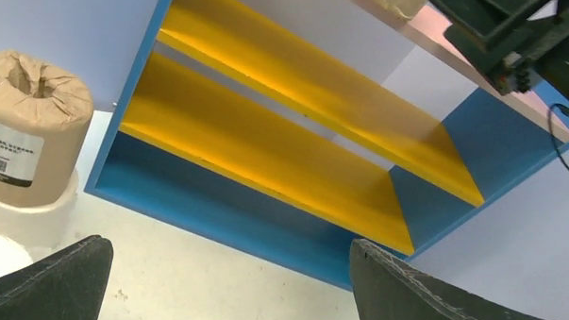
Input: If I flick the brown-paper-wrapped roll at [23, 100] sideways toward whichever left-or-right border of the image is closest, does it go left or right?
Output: left
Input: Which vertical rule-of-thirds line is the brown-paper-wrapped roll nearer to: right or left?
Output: left
